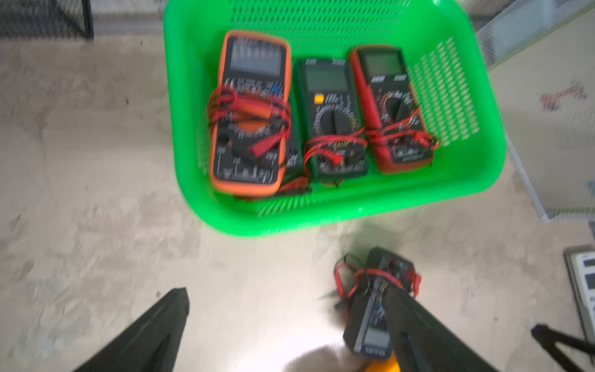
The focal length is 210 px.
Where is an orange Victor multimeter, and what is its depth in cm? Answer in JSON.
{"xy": [249, 106], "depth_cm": 20.7}
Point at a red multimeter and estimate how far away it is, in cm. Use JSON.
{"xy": [401, 141], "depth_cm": 28.5}
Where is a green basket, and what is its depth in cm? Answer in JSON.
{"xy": [323, 27], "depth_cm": 28.1}
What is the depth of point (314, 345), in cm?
26.2
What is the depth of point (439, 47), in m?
0.299
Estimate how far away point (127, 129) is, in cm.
26.4
